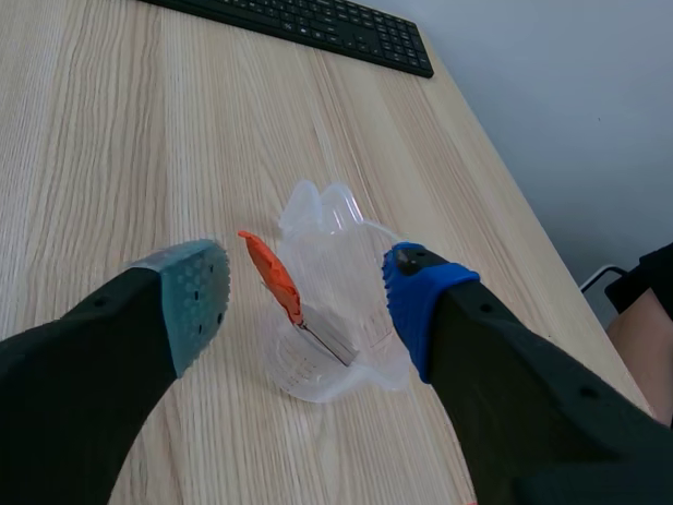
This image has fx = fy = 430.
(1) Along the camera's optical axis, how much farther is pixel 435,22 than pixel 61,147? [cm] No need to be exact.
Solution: 35 cm
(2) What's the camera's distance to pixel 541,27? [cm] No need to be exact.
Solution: 60 cm
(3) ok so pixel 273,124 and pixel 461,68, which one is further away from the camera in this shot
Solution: pixel 461,68
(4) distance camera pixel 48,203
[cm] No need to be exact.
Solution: 28 cm
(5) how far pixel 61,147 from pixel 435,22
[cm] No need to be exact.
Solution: 57 cm
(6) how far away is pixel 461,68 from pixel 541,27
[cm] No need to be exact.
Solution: 13 cm
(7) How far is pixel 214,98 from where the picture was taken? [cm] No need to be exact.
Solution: 39 cm
